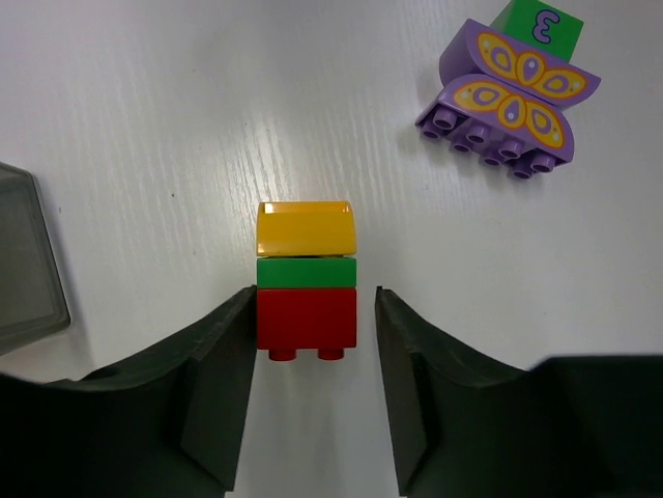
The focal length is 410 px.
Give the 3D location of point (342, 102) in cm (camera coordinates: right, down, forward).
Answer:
(0.3, -6.9, 19.1)

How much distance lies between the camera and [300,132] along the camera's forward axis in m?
0.189

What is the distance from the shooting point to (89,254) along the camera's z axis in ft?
0.595

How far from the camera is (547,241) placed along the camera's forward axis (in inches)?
7.80

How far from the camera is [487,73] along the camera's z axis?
0.165 metres

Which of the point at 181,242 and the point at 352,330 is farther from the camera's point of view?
the point at 181,242

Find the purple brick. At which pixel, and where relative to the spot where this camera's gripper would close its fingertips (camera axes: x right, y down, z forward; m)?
(508, 99), offset (0.078, -0.080, 0.017)

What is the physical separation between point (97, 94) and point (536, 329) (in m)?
0.233

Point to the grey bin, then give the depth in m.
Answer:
(23, 259), 0.169 m

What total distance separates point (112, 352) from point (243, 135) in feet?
0.377

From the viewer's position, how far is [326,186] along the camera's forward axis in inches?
7.47

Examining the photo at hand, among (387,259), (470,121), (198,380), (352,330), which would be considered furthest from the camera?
(387,259)

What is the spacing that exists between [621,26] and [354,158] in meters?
0.151

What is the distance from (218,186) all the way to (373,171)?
72 millimetres

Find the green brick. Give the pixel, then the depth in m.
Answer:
(541, 26), 0.168 m

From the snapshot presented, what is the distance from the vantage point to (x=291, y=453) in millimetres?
188

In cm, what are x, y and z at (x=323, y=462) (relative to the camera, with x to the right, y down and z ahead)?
(-0.6, 9.9, 18.9)

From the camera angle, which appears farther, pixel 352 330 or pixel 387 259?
pixel 387 259

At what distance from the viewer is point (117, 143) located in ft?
0.599

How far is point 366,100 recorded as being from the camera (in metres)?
0.191
